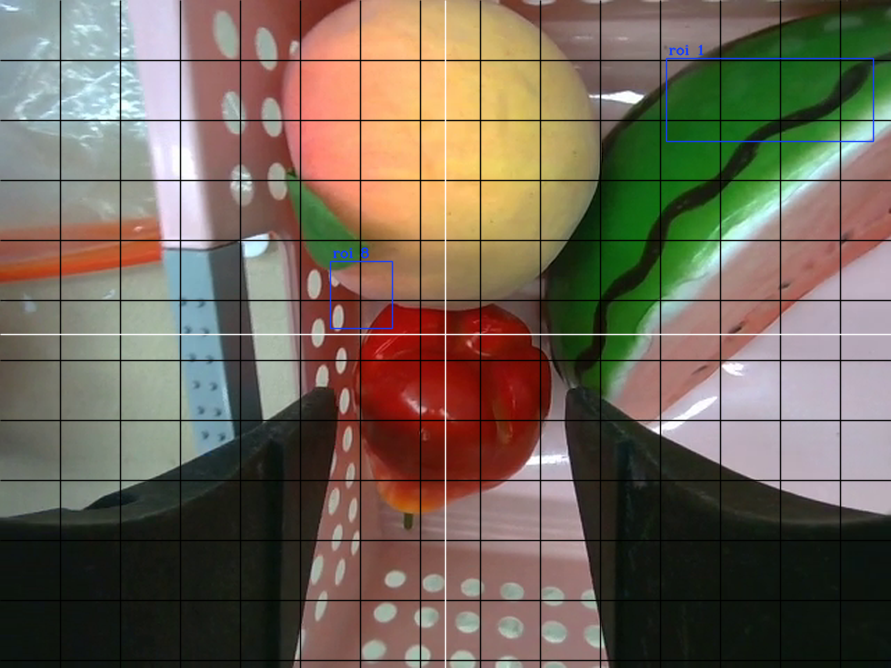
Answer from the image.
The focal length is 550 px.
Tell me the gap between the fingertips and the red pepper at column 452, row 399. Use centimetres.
0.8

